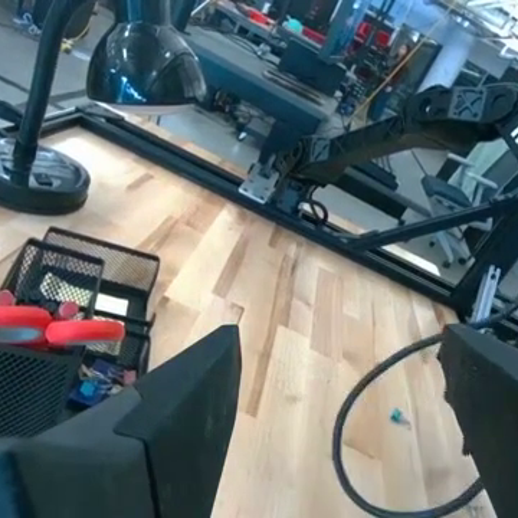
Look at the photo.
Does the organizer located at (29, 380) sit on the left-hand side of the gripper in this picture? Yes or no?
Yes
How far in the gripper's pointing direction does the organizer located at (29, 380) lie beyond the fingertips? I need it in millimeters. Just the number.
127
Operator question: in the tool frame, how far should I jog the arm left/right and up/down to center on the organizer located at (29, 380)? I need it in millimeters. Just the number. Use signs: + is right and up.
[-165, -97]
